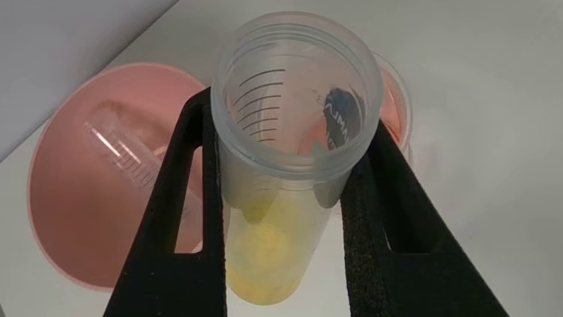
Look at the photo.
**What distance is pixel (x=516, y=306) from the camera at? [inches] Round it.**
12 inches

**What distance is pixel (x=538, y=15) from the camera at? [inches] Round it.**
13 inches

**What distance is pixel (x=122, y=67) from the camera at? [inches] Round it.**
13 inches

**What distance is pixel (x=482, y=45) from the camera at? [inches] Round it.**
14 inches

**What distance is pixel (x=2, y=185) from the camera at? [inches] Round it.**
16 inches

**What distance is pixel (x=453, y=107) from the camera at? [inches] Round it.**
13 inches

